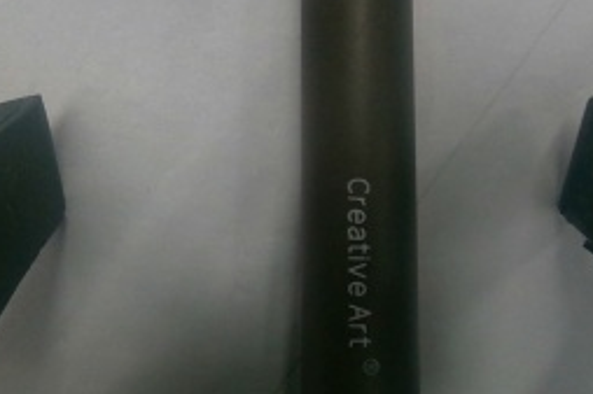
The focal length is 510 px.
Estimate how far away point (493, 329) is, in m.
0.10
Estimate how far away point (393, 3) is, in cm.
8.2
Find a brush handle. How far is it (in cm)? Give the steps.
Position in the image: (356, 162)
Opposite edges: (304, 160), (412, 160)
Apparent size = 412 − 304 = 108 px
True size ≈ 1.7 cm
Distance = focal length × true size ÷ apparent size = 510 × 1.7 ÷ 108 = 8.0 cm
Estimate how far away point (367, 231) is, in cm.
7.8
